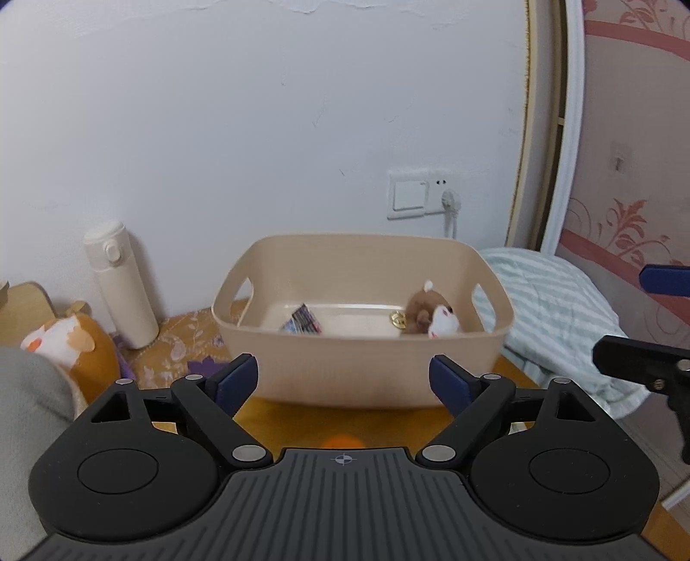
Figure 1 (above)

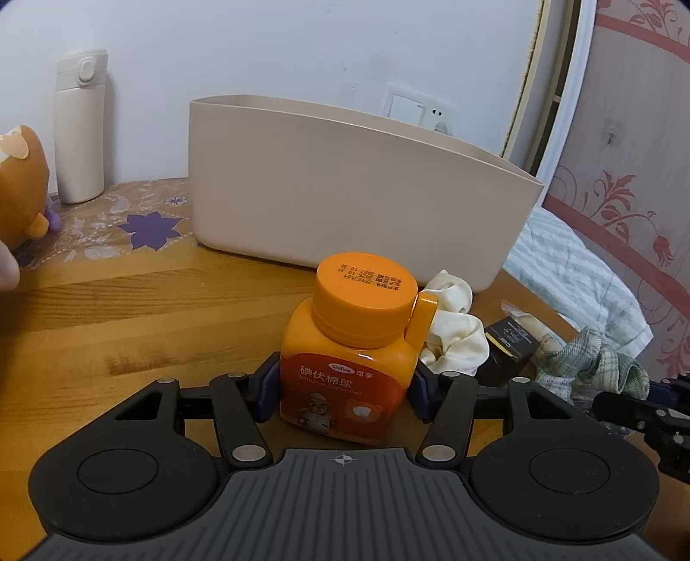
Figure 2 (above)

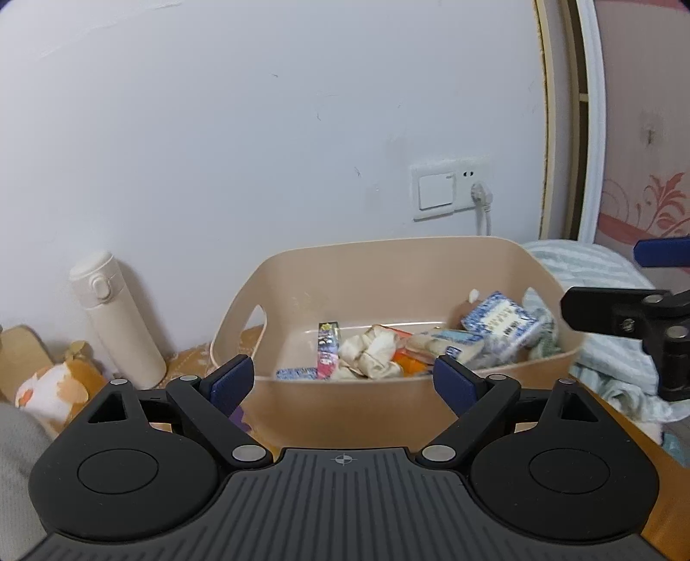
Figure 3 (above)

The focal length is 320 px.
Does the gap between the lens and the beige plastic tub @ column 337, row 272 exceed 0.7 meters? No.
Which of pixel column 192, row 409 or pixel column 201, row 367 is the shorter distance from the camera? Pixel column 192, row 409.
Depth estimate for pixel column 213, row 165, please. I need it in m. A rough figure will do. 0.34 meters.
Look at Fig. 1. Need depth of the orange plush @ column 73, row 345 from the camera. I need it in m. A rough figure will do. 0.25 meters.
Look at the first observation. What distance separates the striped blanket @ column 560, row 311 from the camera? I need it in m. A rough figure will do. 0.42 meters.
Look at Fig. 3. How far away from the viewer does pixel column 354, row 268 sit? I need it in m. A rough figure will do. 0.38 meters.
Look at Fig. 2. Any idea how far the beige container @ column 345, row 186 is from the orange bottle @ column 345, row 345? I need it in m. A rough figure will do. 0.13 meters.
